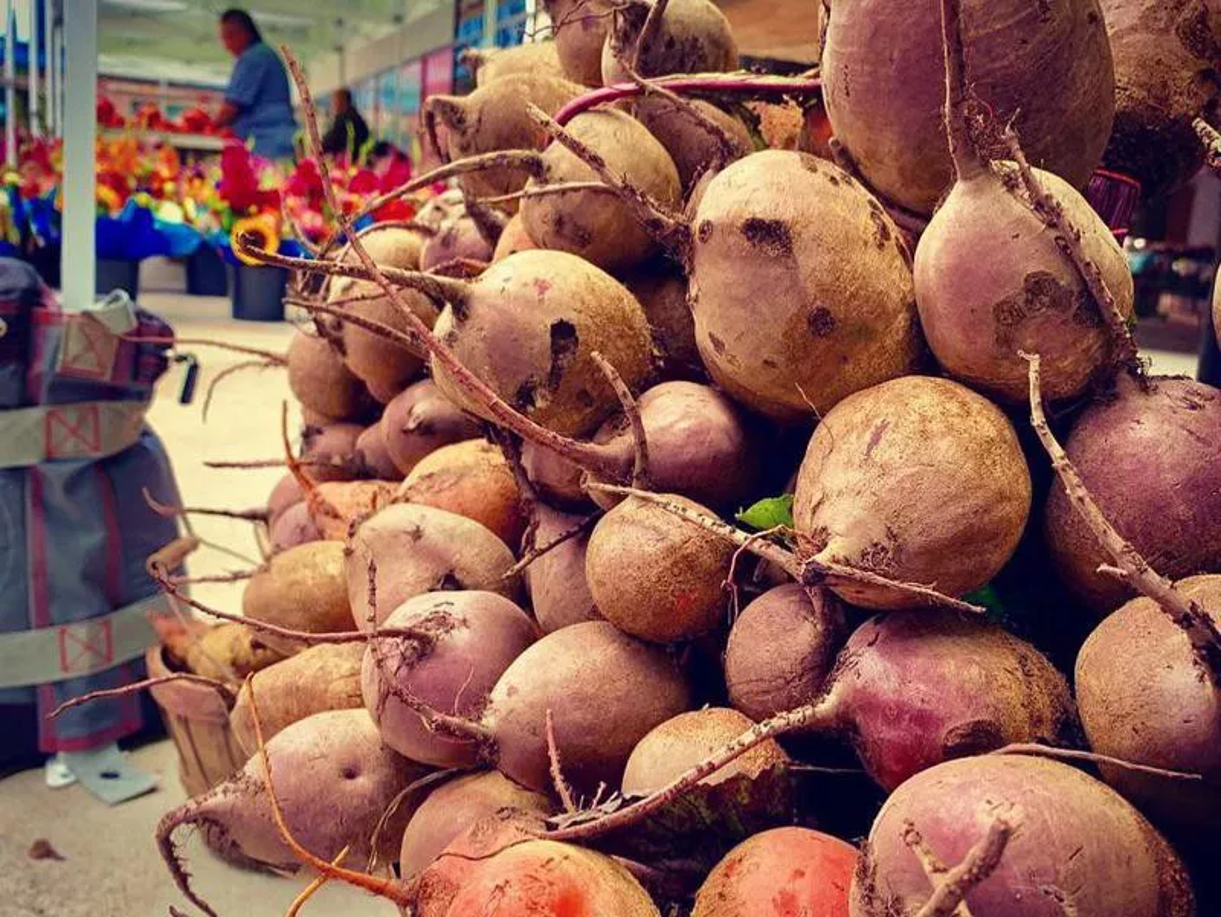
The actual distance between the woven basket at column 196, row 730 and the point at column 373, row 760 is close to 0.39 metres.
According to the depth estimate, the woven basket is 1.69 metres from the camera.
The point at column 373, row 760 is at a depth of 1.37 metres.
